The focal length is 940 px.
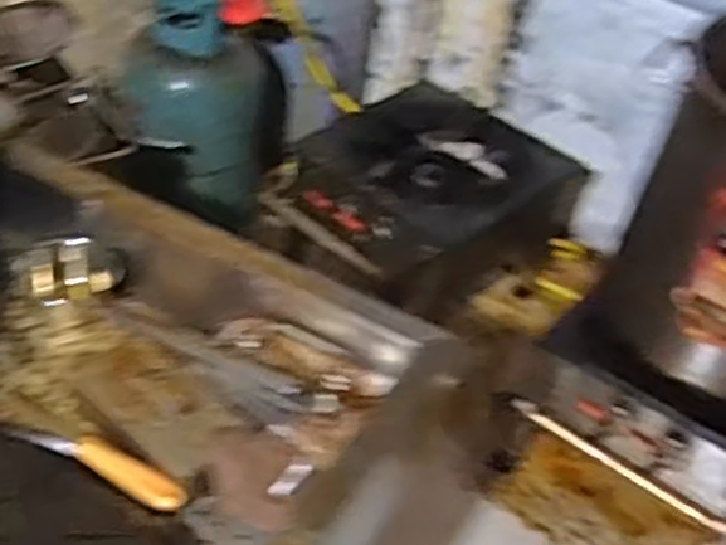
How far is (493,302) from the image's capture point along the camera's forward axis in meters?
2.518

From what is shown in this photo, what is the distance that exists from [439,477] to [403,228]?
53.7cm

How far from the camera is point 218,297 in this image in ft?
4.018

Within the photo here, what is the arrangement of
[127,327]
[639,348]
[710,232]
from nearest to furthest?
[127,327]
[710,232]
[639,348]

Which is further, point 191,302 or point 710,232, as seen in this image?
point 710,232

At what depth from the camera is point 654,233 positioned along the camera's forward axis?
1716mm

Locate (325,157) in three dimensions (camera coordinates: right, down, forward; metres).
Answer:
(-0.098, -0.271, 2.305)

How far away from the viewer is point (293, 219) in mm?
2184

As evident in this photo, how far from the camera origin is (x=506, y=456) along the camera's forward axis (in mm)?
2061

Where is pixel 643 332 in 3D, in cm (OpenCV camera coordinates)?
(49.0, 11.4, 180.9)

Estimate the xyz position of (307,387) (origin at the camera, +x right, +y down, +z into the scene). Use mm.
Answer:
(-62, 126, 1039)

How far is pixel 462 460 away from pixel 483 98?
3.626 feet

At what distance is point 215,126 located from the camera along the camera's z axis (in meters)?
2.275

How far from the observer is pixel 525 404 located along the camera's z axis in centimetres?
175.3

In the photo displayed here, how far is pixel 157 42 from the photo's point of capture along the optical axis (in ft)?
6.718

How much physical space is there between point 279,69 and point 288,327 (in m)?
1.578

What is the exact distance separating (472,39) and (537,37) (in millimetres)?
209

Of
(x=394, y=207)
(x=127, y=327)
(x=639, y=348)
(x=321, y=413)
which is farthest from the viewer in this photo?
(x=394, y=207)

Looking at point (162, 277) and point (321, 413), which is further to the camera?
point (162, 277)

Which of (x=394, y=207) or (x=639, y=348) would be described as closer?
(x=639, y=348)

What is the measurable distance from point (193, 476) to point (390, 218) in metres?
1.196

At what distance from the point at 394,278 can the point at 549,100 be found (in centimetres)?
85.8

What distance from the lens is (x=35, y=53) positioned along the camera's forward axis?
90.67 inches
